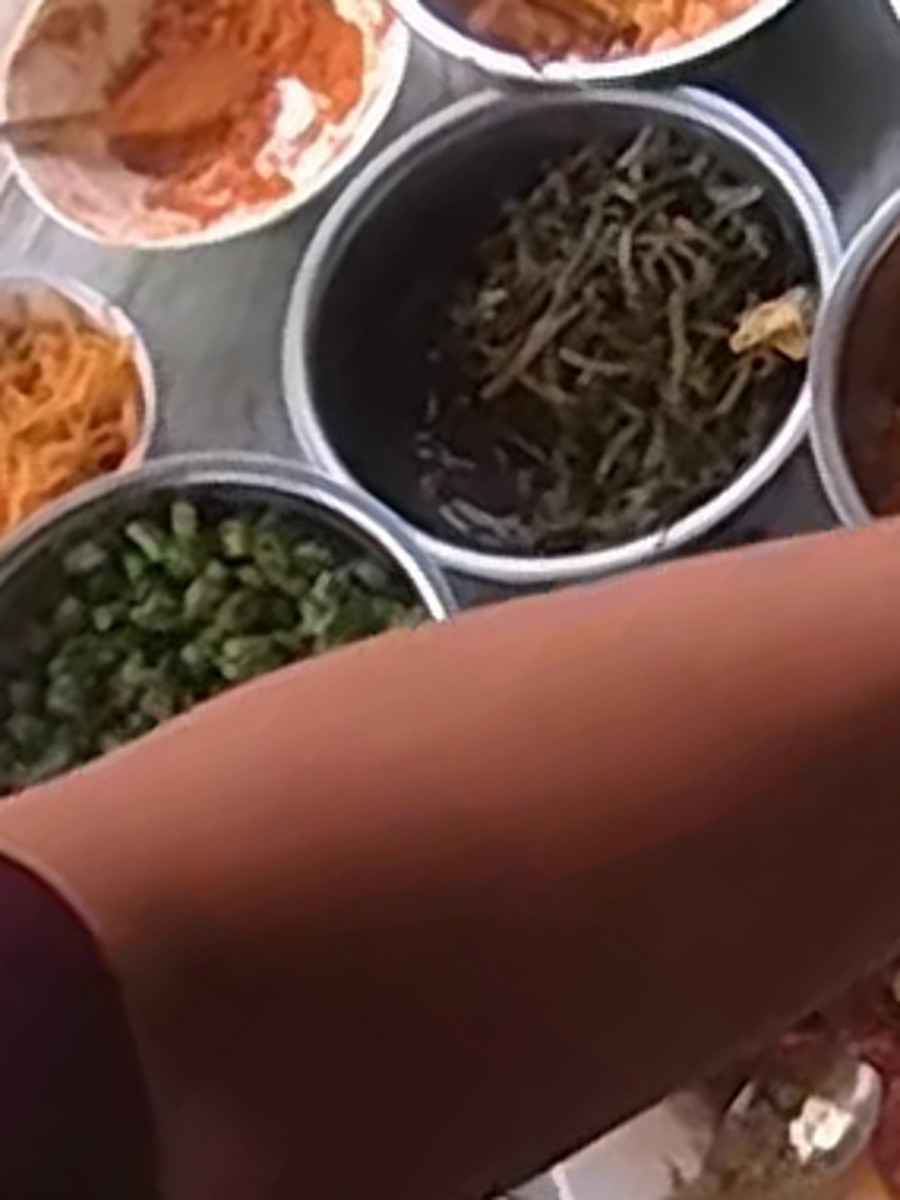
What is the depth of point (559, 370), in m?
0.774
